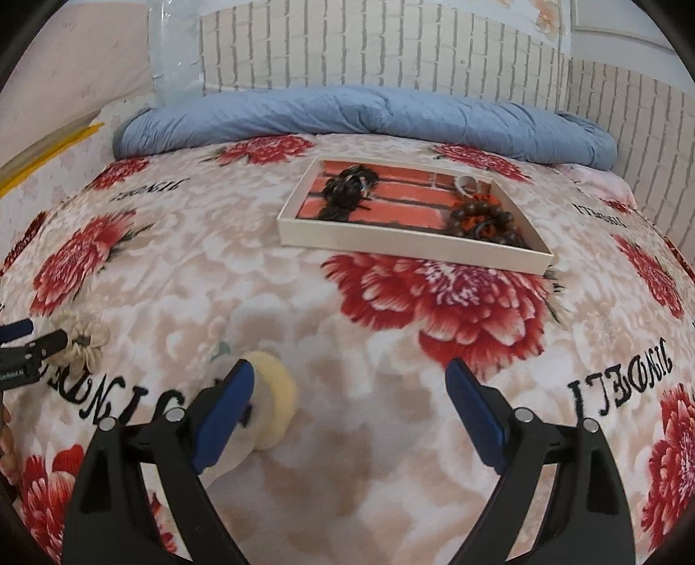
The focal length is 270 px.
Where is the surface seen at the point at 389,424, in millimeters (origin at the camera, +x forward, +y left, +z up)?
(159, -27, -92)

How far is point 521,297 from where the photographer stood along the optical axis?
0.253 meters

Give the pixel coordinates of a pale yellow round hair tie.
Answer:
(274, 404)

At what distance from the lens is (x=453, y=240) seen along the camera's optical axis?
0.852 feet

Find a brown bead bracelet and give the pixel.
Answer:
(482, 222)

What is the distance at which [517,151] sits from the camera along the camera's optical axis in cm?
67.9

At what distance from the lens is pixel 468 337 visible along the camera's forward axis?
8.25 inches

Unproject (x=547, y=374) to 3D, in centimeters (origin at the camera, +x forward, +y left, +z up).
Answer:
(18.0, -17.7, -8.0)

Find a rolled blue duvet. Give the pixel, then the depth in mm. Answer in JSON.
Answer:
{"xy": [369, 117], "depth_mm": 670}

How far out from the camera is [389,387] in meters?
0.179

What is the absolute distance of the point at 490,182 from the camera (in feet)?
1.408

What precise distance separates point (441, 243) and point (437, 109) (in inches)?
26.36

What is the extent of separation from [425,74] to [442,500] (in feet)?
4.362

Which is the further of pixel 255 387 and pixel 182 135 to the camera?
pixel 182 135

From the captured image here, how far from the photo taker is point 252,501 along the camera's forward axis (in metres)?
0.113

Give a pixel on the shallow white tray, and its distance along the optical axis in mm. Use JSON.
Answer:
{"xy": [413, 250], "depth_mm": 276}

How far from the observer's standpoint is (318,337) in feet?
0.683

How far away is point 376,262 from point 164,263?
0.246 m

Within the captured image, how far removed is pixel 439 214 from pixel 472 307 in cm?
17.6

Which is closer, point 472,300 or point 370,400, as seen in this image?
point 370,400

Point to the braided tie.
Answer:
(83, 343)

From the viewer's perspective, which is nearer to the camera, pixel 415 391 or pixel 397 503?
pixel 397 503
